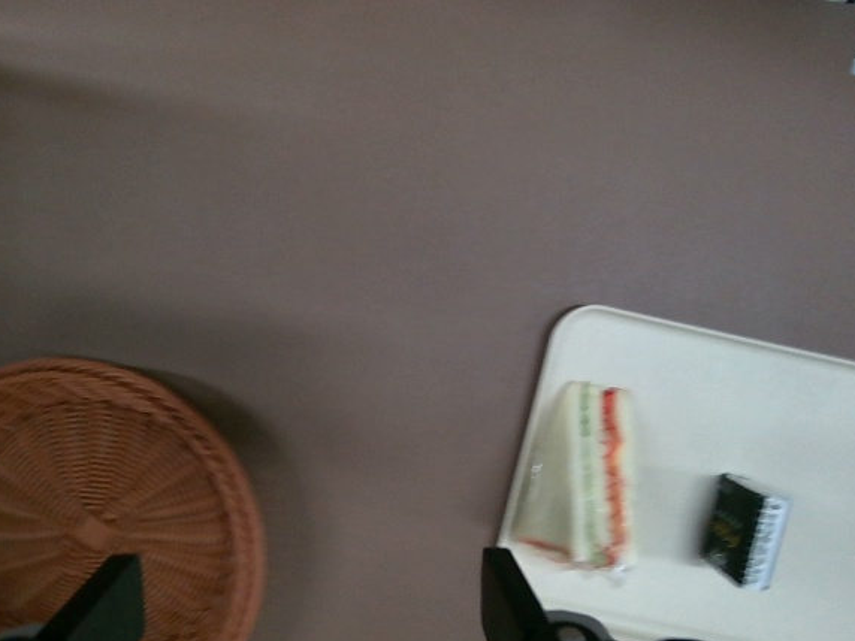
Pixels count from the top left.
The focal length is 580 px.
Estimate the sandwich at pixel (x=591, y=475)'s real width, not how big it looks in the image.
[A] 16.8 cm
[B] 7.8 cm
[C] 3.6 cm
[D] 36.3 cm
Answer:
B
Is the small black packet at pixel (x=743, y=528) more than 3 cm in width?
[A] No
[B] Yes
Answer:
B
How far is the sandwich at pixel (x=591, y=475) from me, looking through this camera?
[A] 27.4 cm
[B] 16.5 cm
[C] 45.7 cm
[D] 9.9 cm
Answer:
C
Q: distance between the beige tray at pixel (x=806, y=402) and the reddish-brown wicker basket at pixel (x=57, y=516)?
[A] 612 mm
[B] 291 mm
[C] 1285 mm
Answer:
A
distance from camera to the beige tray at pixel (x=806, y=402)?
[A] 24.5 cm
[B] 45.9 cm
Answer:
B
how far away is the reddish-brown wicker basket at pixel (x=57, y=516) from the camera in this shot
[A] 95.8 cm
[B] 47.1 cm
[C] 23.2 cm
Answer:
B
